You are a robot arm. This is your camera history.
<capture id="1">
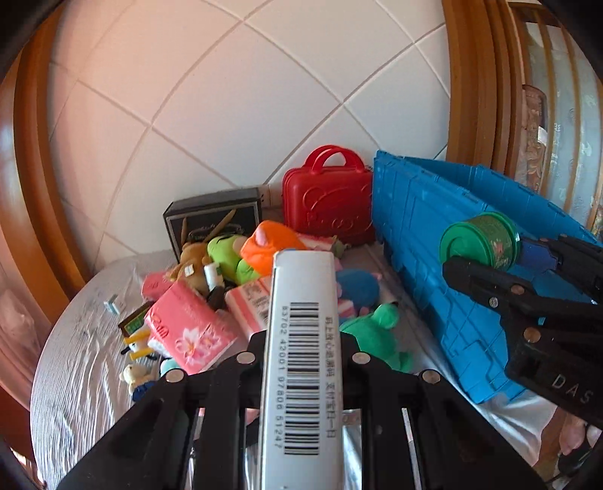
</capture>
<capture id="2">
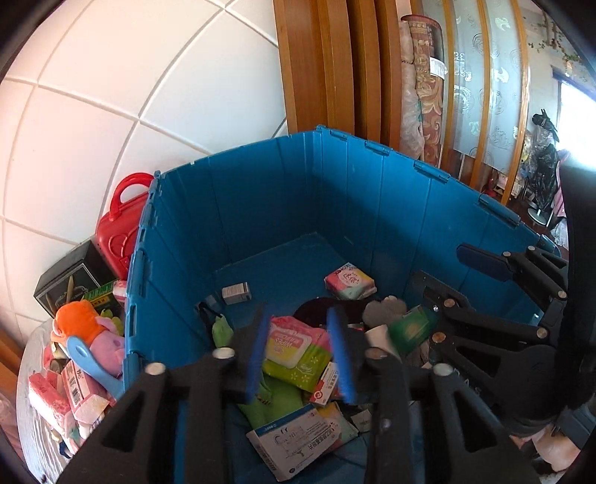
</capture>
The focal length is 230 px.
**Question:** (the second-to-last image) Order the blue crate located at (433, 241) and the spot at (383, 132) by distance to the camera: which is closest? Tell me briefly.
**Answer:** The blue crate located at (433, 241) is nearer.

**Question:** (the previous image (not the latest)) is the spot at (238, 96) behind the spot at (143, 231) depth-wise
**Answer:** Nope

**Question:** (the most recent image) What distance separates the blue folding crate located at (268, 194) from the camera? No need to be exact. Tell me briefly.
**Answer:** About 54 centimetres from the camera.

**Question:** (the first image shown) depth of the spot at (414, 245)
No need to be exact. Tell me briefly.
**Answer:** I'd say 40 centimetres.

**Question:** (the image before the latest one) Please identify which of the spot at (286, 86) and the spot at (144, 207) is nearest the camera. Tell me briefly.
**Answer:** It looks like the spot at (286, 86) is nearer.

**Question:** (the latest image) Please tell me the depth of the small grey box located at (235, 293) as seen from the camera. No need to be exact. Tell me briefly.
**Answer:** It's 49 centimetres away.

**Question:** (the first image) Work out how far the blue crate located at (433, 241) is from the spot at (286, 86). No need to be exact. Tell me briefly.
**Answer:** I get 58 centimetres.

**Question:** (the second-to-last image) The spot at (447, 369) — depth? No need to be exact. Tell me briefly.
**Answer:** 32 centimetres from the camera.

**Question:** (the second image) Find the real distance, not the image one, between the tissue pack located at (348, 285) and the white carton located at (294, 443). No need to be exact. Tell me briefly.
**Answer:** approx 32 centimetres

